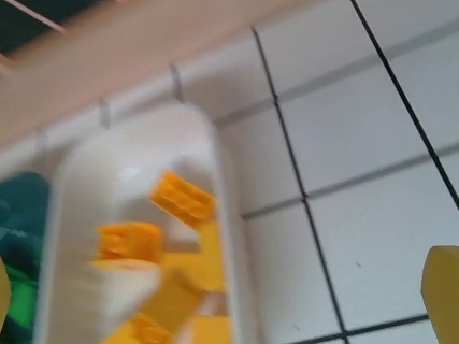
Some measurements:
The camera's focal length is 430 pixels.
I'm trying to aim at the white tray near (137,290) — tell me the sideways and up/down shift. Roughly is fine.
Left by 6cm, down by 22cm

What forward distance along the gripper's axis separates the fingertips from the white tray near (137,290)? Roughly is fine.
19cm

